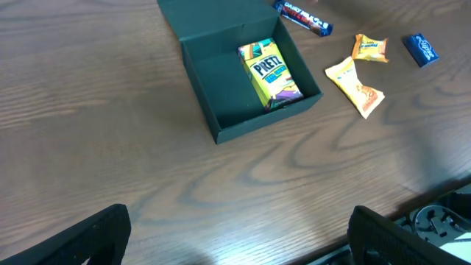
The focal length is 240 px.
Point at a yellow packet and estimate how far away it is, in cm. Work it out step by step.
Position in the image: (365, 96)
Edges: (338, 65), (375, 107)
Apparent span = √((375 - 338)² + (107 - 65)²) = 56 px
Actual span ≈ 11.7 cm
Distance from the camera = focal length · actual span / apparent span = 240 · 11.7 / 56 = 50.1 cm
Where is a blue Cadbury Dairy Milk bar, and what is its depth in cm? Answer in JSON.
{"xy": [290, 11], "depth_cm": 53.6}
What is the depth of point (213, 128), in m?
0.419
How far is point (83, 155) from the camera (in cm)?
41.6
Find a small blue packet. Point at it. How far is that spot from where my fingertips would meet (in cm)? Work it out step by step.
Where the fingertips would meet: pixel (234, 217), depth ≈ 9.5 cm
Small blue packet: pixel (419, 47), depth ≈ 55.1 cm
Ahead = object depth - fingertip depth = 55.1 - 9.5 = 45.6 cm
Right of the fingertips ≈ 42.6 cm
Down from the fingertips ≈ -23.2 cm
Straight-line distance = √(ahead² + right² + down²) = √(45.6² + 42.6² + (-23.2)²) = 66.6 cm
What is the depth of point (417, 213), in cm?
43.3
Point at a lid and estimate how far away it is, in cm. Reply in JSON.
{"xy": [196, 17], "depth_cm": 45.3}
